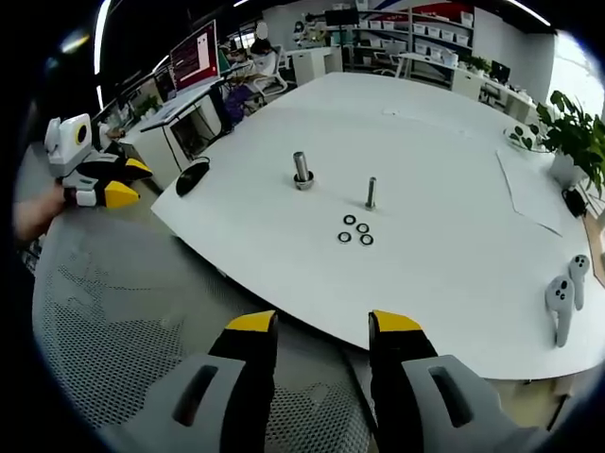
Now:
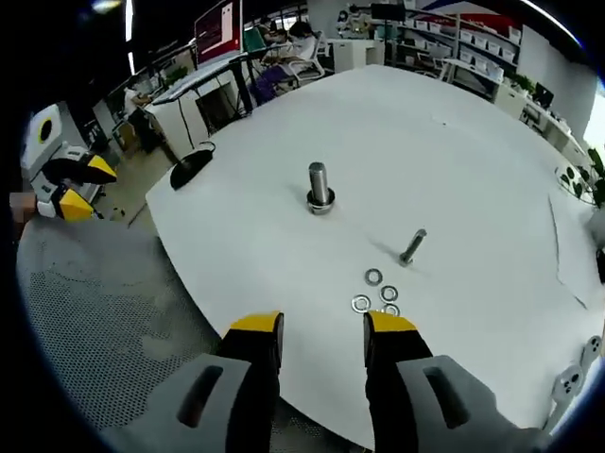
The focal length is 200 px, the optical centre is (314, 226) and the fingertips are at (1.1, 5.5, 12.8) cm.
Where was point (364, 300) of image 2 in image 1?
[346, 235]
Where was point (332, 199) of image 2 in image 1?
[311, 177]
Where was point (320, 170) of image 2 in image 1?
[301, 156]
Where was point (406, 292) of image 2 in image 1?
[375, 226]
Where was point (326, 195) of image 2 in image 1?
[307, 175]
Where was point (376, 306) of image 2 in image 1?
[355, 237]
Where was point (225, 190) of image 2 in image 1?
[227, 188]
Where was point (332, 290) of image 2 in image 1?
[321, 233]
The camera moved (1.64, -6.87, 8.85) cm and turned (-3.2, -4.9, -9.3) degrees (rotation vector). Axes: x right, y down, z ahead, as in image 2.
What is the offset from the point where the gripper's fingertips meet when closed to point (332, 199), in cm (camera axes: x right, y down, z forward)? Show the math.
Match in image 1: (311, 177)
Lens distortion: small
Corrected for the turn = (311, 177) rotated by (3.2, 4.9, 9.3) degrees = (337, 166)
Disparity in y = 166 - 199 = -33 px
Pixels from centre = 166 - 226 = -60 px
Depth = (focal length · move down - pixels from centre · move ahead) / disparity = (200 · (-6.87) - (-60) · 8.85) / (-33) = (-1374 - (-531)) / (-33) = -843 / (-33) = 25.5 cm
Right of the camera = (x - centre x) · depth / focal length = (332 - 314) · 25.5 / 200 = 2.3 cm
Down from the camera = (y - centre y) · depth / focal length = (199 - 226) · 25.5 / 200 = -3.4 cm
From the fingertips = (right, down, depth) - fingertips = (2.3, -3.4, 25.5) - (1.1, 5.5, 12.8) = (1.2, -8.9, 12.7) cm
Between the fingers? no
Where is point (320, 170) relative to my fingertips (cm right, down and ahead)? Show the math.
Match in image 1: (301, 156)
Lens distortion: too large to triangulate
Estimated depth ≈ 20.5 cm
Right of the camera ≈ 0.6 cm
Down from the camera ≈ -5.9 cm
From the fingertips = (right, down, depth) - fingertips = (0.6, -5.9, 20.5) - (1.1, 5.5, 12.8) = (-0.5, -11.4, 7.7) cm
Between the fingers? no
